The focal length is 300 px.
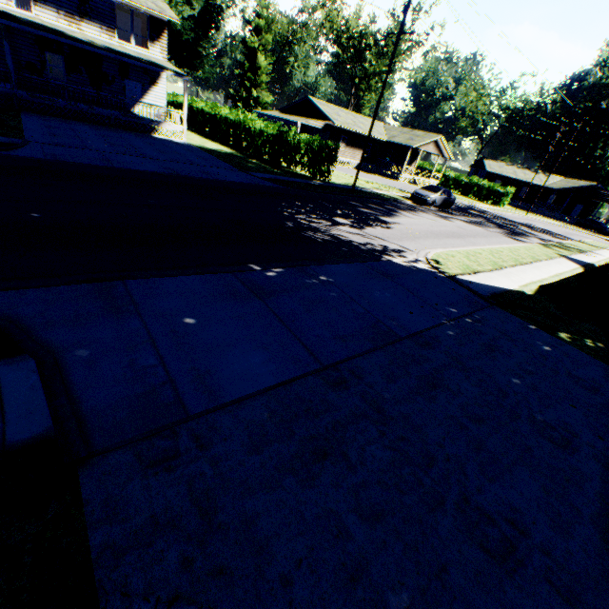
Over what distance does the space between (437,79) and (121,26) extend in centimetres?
7986

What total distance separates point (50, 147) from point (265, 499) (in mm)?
15981

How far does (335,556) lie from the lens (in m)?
2.66

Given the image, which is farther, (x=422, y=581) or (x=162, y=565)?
(x=422, y=581)

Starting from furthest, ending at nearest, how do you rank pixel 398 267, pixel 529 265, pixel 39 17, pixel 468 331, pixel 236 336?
pixel 39 17 → pixel 529 265 → pixel 398 267 → pixel 468 331 → pixel 236 336

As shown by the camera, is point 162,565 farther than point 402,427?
No

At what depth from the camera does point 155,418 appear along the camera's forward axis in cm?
337

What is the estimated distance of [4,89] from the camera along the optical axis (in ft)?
58.6

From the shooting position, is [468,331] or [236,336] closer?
[236,336]

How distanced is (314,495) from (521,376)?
5082 millimetres

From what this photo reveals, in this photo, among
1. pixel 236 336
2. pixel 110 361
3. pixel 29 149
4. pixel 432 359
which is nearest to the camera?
pixel 110 361

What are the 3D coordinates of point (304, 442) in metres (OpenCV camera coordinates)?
(0.01, 1.62, 3.55)

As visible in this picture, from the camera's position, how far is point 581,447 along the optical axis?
460cm

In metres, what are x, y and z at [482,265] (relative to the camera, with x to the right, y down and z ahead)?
(7.22, -1.56, 12.32)

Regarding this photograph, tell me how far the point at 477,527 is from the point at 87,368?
4708 mm

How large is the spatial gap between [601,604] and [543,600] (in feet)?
2.04

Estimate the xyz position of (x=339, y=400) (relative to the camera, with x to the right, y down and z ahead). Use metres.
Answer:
(0.49, 1.34, 4.27)

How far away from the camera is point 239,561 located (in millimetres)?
2473

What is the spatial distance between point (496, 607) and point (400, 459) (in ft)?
4.53

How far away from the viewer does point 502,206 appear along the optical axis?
45156 mm

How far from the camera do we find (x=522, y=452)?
4.23 m

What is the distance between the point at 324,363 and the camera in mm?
4879

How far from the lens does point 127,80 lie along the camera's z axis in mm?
24688
